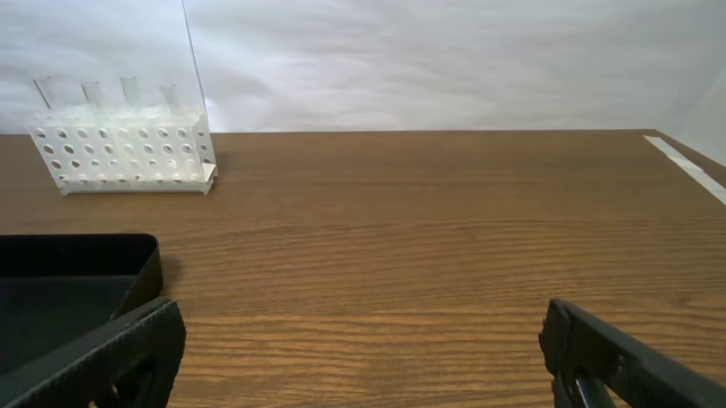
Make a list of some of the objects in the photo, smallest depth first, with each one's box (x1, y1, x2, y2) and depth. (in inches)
black plastic bin: [0, 233, 162, 376]; 12.5 in
white test tube rack: [27, 78, 217, 195]; 16.3 in
clear test tube: [120, 76, 140, 108]; 21.8 in
clear test tube: [33, 76, 58, 110]; 21.8 in
clear test tube: [160, 84, 180, 113]; 22.2 in

